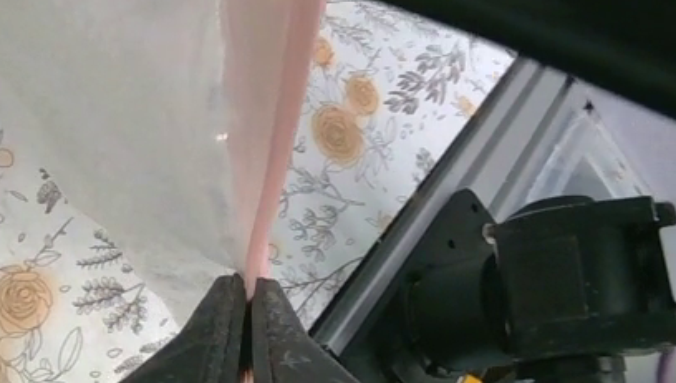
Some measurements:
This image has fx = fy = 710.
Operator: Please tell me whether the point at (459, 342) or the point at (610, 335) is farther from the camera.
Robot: The point at (459, 342)
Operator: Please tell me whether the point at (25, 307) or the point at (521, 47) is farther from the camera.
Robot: The point at (25, 307)
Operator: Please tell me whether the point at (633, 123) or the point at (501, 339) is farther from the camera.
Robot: The point at (633, 123)
